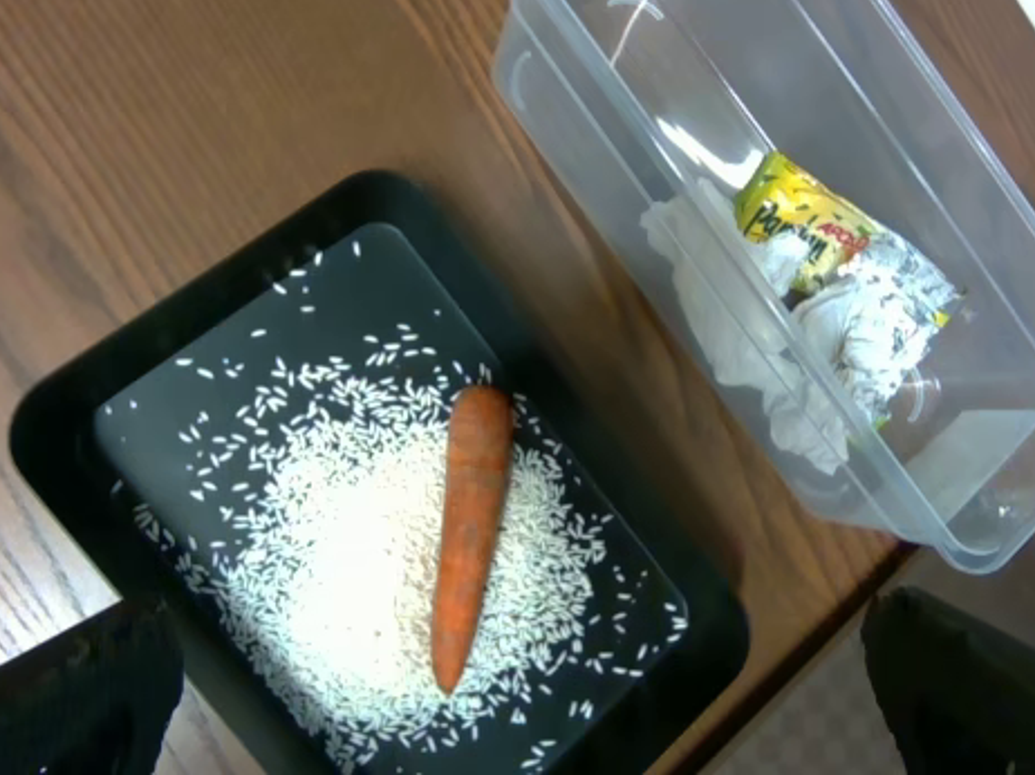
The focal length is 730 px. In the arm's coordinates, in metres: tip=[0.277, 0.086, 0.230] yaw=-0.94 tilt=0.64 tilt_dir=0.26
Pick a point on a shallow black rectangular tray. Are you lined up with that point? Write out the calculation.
Shallow black rectangular tray: pixel (61, 462)
Going straight down, the gripper lands at: (372, 515)
Gap right in the image ~ -0.123 m
Gap up in the image ~ 0.020 m
Image right, in the arm's axes = (cos(yaw), sin(yaw)) = (cos(-0.94), sin(-0.94)) = (0.590, -0.808)
Image up, in the arm's axes = (-sin(yaw), cos(yaw)) = (0.808, 0.590)
Move = gap right * image right + gap up * image up = -0.123 * (0.590, -0.808) + 0.020 * (0.808, 0.590) = (-0.056, 0.111) m
New position = tip + move = (0.277, 0.086) + (-0.056, 0.111) = (0.221, 0.197) m
Distance to move = sqrt((-0.056)**2 + 0.111**2) = 0.124 m
Lined up (within 0.02 m)? 0.124 >= 0.02, so no
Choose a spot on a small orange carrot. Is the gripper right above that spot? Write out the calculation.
Small orange carrot: pixel (480, 426)
Going straight down, the gripper lands at: (372, 515)
Gap right in the image ~ 0.042 m
Gap up in the image ~ 0.039 m
Image right, in the arm's axes = (cos(yaw), sin(yaw)) = (cos(-0.94), sin(-0.94)) = (0.590, -0.808)
Image up, in the arm's axes = (-sin(yaw), cos(yaw)) = (0.808, 0.590)
Move = gap right * image right + gap up * image up = 0.042 * (0.590, -0.808) + 0.039 * (0.808, 0.590) = (0.056, -0.011) m
New position = tip + move = (0.277, 0.086) + (0.056, -0.011) = (0.333, 0.075) m
Distance to move = sqrt(0.056**2 + (-0.011)**2) = 0.057 m
Lined up (within 0.02 m)? 0.057 >= 0.02, so no
